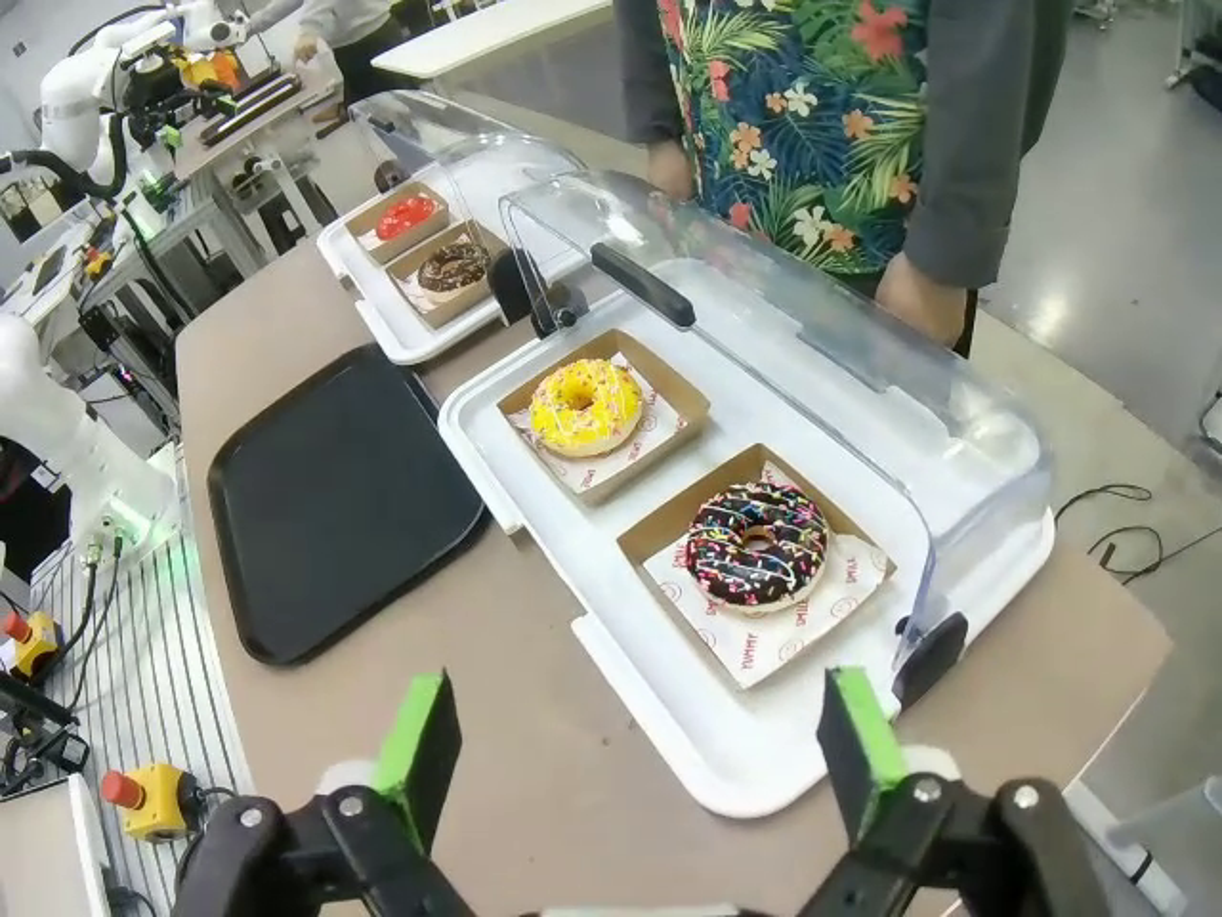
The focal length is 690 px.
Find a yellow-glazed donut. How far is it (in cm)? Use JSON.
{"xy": [587, 405], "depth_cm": 57.9}
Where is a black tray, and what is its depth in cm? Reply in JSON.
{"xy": [340, 495], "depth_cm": 62.2}
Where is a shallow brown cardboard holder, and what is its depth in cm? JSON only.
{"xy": [613, 342], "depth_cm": 61.3}
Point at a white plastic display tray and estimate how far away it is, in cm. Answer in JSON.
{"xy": [745, 753], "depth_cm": 38.4}
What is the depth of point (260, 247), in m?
2.611
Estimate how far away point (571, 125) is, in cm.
144.4
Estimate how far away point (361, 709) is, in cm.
47.7
